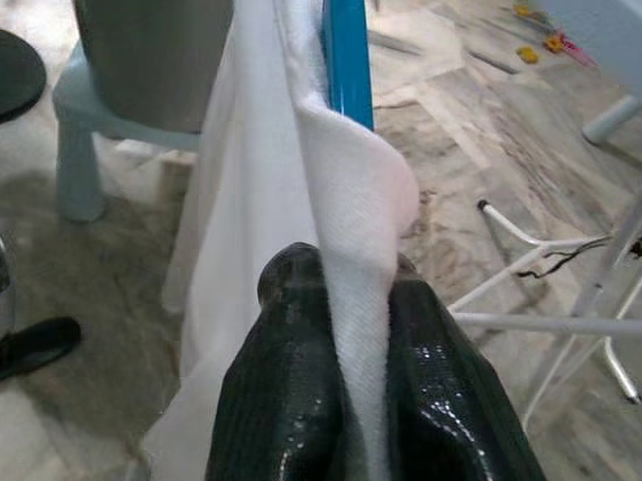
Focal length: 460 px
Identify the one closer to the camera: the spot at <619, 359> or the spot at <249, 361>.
spot at <249, 361>

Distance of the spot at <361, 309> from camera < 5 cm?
no

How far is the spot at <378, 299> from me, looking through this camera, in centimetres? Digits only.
6.6

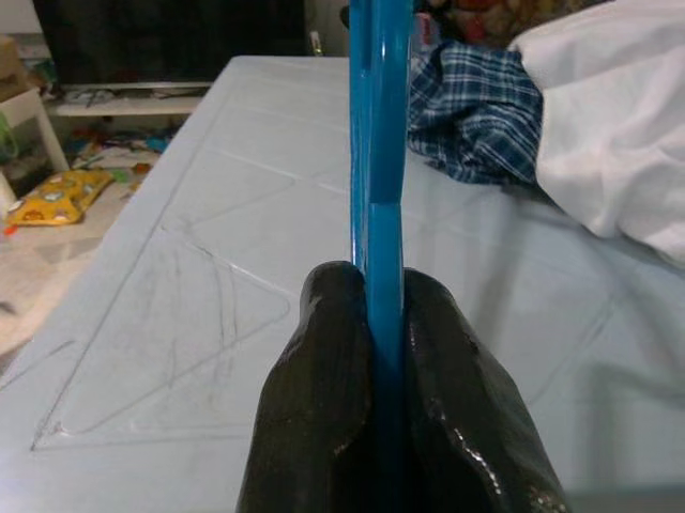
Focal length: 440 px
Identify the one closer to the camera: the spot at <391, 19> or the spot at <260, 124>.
spot at <391, 19>

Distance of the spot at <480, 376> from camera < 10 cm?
yes

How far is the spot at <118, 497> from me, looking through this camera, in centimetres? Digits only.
14.7

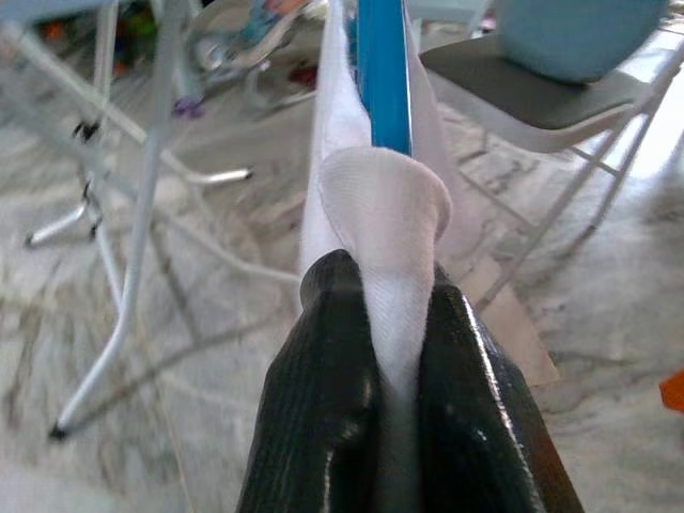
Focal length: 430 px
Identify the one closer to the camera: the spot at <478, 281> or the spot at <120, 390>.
spot at <120, 390>

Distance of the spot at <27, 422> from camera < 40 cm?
no

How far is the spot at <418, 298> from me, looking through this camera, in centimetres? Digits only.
6.3

